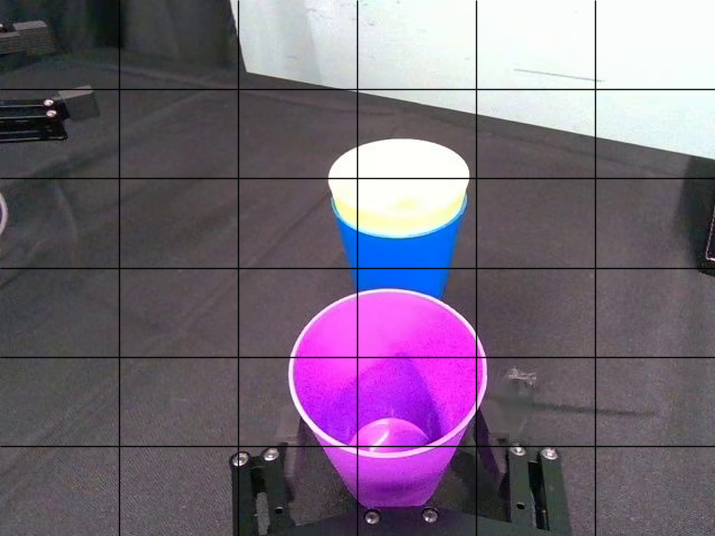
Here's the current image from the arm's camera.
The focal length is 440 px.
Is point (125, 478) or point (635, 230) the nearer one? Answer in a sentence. Point (125, 478) and point (635, 230) differ in depth, and the closer of them is point (125, 478).
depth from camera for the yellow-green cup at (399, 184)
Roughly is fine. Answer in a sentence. The yellow-green cup at (399, 184) lies at roughly 20 centimetres from the camera.
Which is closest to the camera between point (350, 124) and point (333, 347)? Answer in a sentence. In this photo, of point (350, 124) and point (333, 347), the one closer to the camera is point (333, 347).
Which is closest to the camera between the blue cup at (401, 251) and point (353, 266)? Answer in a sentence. Looking at the blue cup at (401, 251) and point (353, 266), the camera sits closer to the blue cup at (401, 251).
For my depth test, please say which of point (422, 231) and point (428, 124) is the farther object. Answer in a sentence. Checking point (422, 231) against point (428, 124), the farther from the camera turns out to be point (428, 124).
